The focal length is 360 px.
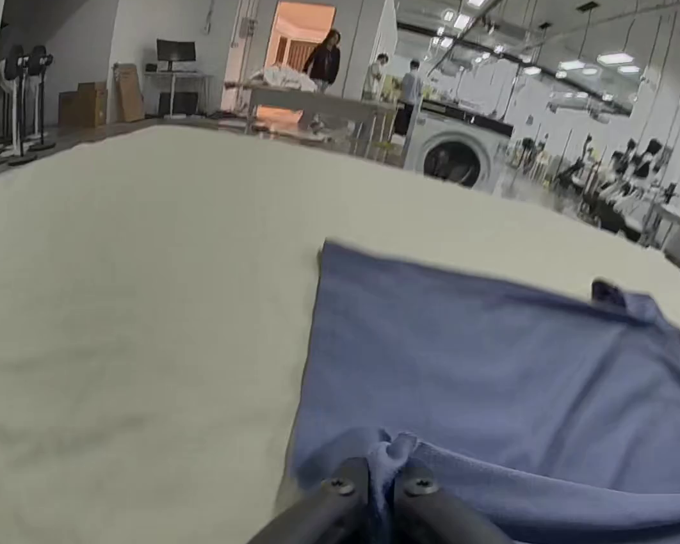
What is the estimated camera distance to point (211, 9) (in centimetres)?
522.7

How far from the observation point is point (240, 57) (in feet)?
19.67

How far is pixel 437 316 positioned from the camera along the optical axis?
0.38m

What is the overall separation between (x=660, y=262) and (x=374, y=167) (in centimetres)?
107.2

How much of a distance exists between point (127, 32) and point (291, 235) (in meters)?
5.83

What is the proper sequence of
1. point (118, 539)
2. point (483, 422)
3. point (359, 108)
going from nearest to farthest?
point (118, 539) < point (483, 422) < point (359, 108)

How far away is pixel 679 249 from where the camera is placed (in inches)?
162.37

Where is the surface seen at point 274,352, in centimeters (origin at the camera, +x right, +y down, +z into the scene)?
(-5.5, 6.5, 29.0)

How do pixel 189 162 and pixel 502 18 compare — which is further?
pixel 502 18

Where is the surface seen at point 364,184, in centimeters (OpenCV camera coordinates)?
(5.2, -20.1, 81.7)

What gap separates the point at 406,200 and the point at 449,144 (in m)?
1.47

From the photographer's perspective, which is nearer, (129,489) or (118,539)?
(118,539)

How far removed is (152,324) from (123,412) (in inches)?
3.77

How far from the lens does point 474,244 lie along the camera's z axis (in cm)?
61.4

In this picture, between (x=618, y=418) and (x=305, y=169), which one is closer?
(x=618, y=418)

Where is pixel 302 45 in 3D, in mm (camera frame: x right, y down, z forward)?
(-834, -4440, 6266)

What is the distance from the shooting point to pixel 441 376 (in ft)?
0.97

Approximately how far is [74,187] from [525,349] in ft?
2.41

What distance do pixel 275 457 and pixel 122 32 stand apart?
6.05 metres

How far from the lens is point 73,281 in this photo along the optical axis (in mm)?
314

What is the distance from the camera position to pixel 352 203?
2.208 ft

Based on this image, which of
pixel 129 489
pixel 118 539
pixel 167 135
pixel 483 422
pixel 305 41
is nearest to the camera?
pixel 118 539

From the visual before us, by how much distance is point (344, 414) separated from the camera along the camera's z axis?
241 mm
